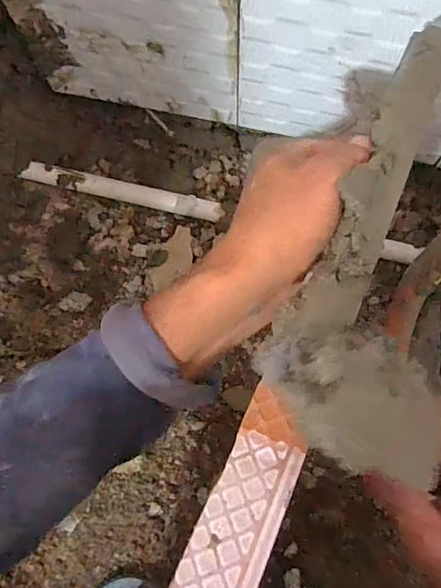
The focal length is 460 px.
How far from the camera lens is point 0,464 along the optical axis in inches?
9.35

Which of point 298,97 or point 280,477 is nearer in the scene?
point 280,477

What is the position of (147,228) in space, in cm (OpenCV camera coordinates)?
(-9.9, -8.7, 62.3)

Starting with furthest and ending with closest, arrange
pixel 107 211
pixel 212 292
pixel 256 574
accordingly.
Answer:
1. pixel 107 211
2. pixel 212 292
3. pixel 256 574

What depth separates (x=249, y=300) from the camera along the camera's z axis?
24.0cm

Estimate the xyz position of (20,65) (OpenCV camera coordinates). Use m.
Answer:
(-0.257, -0.293, 0.600)

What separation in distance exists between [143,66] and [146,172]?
0.147m

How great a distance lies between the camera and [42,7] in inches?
19.37

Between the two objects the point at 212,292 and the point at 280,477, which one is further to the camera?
the point at 212,292

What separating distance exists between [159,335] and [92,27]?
1.377 feet

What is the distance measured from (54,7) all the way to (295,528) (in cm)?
64.3

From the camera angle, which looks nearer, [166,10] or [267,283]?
[267,283]

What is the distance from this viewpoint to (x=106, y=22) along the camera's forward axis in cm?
49.3

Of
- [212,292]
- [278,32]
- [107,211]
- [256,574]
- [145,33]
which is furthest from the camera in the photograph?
[107,211]

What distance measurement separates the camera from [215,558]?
0.186m

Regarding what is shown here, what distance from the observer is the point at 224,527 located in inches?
7.59

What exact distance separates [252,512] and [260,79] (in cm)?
45.6

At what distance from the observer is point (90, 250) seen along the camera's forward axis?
0.618m

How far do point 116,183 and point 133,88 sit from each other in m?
0.123

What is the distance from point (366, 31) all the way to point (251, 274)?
31.2cm

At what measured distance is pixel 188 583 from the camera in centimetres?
18.4

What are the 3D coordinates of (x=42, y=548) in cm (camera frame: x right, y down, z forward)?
(-21.2, 30.5, 54.1)

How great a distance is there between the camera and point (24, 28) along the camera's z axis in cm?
52.0
